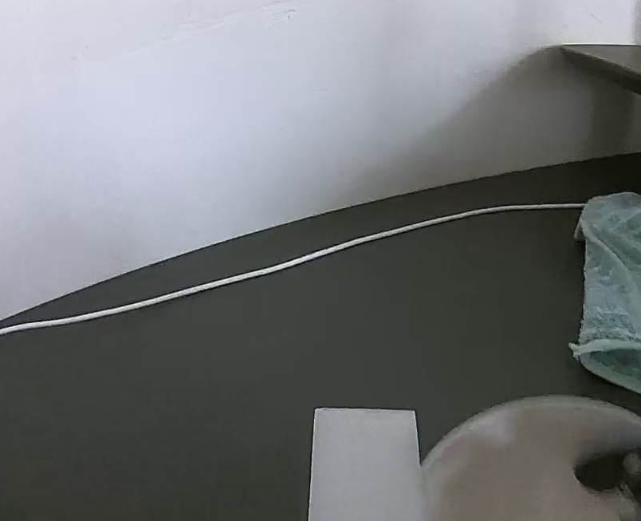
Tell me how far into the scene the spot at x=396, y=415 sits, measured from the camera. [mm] ~164mm
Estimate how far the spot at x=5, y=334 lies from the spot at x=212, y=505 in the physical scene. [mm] ~280mm
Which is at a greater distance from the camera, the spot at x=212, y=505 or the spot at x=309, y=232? The spot at x=309, y=232
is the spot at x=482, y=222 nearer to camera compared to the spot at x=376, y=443 No
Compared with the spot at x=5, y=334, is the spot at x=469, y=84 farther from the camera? Yes
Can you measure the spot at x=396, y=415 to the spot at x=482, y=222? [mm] ~356mm
